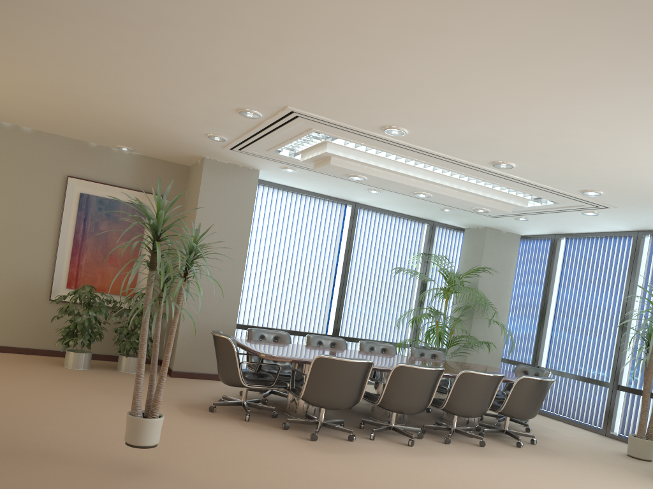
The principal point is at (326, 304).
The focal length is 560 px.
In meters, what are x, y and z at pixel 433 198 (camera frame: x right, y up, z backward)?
(1.37, 1.35, -7.21)

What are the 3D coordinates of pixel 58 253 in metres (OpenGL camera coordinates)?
(-3.69, 0.71, -7.76)

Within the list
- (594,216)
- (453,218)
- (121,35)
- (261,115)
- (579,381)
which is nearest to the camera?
(121,35)

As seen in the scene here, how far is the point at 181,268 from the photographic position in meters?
4.11

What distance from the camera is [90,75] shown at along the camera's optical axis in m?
5.00

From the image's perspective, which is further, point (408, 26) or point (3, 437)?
point (3, 437)

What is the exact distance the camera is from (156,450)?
4.47 meters

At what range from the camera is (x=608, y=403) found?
27.1 ft

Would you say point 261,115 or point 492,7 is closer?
point 492,7

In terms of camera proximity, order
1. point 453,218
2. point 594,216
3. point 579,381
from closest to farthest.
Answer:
point 594,216
point 579,381
point 453,218

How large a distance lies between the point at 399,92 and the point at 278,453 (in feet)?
10.3

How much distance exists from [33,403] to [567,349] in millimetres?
7759

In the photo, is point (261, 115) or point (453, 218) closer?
point (261, 115)

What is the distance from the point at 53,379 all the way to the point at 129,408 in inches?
54.4

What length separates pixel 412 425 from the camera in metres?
6.91

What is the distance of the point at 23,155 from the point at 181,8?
5.14 m

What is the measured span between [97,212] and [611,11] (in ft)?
22.7

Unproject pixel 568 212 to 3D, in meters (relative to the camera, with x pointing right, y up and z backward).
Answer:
(3.26, 1.24, -7.58)

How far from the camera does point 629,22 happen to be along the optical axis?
288 centimetres

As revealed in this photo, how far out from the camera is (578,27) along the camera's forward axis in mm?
3003

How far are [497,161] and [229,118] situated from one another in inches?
108

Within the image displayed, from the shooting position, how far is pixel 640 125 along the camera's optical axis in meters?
4.22

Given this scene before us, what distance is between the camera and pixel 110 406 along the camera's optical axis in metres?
5.62
